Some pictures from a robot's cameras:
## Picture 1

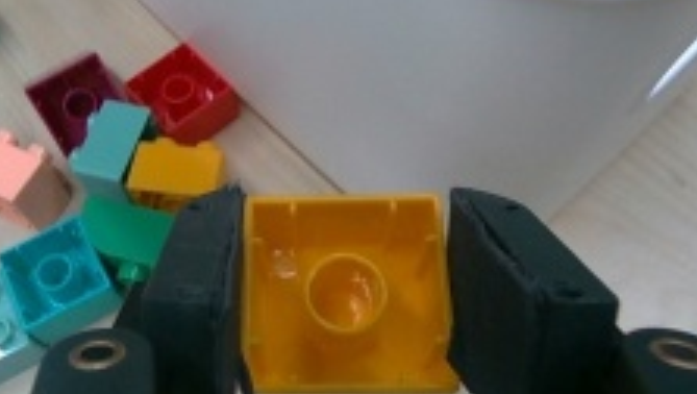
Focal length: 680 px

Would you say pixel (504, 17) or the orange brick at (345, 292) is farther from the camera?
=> Pixel (504, 17)
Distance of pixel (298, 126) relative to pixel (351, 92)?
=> About 5.3 cm
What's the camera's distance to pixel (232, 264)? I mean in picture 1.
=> About 8.1 cm
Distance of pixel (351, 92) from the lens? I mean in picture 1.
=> About 19.1 cm
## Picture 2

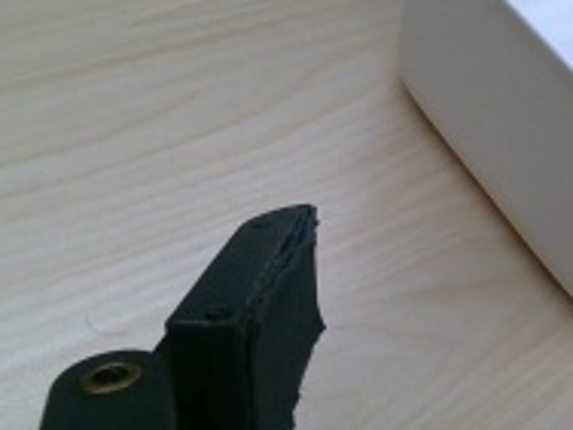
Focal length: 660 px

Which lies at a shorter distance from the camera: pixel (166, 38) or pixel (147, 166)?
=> Pixel (147, 166)
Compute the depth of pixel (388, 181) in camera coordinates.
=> About 26.0 cm
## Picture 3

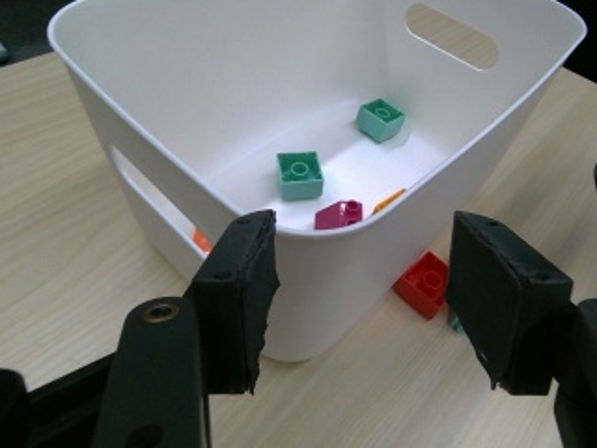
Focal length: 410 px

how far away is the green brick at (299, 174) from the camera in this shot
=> About 31.0 cm
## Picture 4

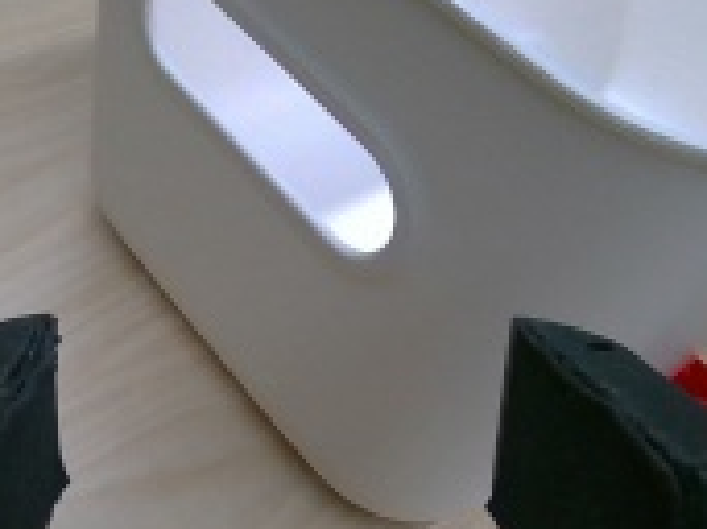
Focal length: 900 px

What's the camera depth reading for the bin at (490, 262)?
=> About 16.8 cm
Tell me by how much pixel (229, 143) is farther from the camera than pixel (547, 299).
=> About 4.1 cm
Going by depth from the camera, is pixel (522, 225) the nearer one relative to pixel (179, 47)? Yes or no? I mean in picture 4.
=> Yes
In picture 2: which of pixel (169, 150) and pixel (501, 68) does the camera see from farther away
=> Pixel (169, 150)
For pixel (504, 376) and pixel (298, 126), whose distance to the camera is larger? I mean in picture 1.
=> Pixel (298, 126)
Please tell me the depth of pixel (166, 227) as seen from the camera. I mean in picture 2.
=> About 24.5 cm
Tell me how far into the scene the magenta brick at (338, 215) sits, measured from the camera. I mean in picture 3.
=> About 27.4 cm
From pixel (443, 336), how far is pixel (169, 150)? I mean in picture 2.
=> About 12.4 cm
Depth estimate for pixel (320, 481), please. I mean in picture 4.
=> About 25.4 cm
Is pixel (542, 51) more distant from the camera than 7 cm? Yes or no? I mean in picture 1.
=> Yes
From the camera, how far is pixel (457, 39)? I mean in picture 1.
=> About 14.1 cm
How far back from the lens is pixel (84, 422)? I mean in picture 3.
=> About 6.4 cm
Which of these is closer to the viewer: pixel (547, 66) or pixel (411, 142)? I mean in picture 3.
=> Pixel (547, 66)
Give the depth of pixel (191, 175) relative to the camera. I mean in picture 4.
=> About 22.7 cm
